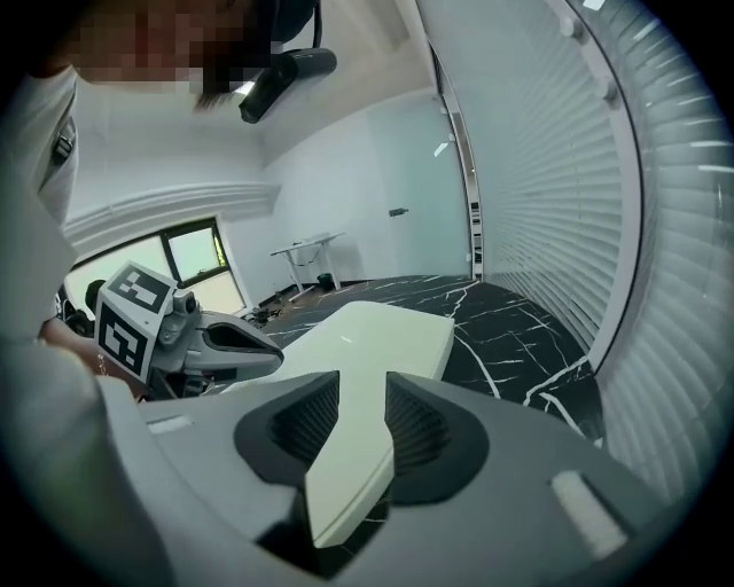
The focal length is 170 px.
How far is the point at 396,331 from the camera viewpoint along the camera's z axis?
0.941 ft

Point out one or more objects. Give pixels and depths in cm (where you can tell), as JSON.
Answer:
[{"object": "small white desk", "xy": [306, 247]}, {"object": "folder", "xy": [384, 326], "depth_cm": 30.8}]

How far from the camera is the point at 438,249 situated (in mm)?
1980

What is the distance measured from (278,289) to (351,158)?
8.705ft

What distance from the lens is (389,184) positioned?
1.865 meters

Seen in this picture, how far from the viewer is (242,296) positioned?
2850mm

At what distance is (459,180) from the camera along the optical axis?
1594mm

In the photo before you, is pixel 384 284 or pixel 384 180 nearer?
pixel 384 284

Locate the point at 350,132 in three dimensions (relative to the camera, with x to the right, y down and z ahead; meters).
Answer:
(-0.194, -2.102, 1.885)

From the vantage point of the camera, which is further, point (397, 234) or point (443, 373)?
point (397, 234)

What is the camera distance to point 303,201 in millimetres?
2620

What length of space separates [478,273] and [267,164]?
3.998 metres

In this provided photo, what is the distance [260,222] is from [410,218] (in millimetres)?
2677

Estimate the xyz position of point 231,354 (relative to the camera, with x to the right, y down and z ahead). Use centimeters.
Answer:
(-13.8, 6.9, 14.7)

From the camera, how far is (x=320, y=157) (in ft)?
7.212

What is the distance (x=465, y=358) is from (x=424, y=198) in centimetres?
198.0

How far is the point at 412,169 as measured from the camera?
170.9 centimetres

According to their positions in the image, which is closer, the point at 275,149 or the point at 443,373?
the point at 443,373
